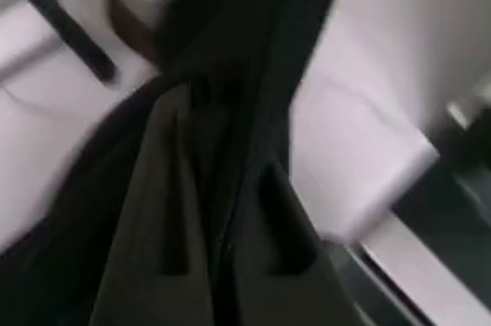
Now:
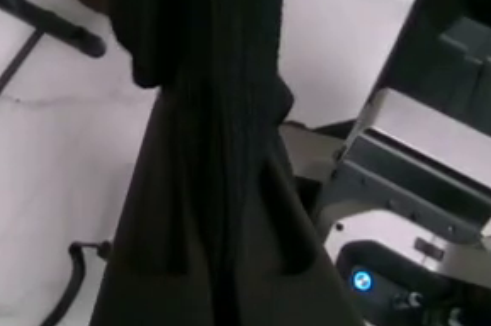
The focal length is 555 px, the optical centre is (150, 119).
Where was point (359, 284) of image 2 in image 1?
out of view
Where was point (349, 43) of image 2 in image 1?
[352, 162]
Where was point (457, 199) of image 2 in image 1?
out of view
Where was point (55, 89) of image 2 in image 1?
[53, 99]
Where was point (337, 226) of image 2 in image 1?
out of view
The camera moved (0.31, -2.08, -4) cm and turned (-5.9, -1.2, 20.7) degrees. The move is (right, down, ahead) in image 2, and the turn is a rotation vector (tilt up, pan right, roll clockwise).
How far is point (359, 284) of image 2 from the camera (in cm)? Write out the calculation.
Same point in image 1: out of view, so can't triangulate
Depth by eye ≈ 50.0 cm
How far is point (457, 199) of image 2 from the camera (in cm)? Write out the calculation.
Same point in image 1: out of view, so can't triangulate
Depth by eye ≈ 52.6 cm
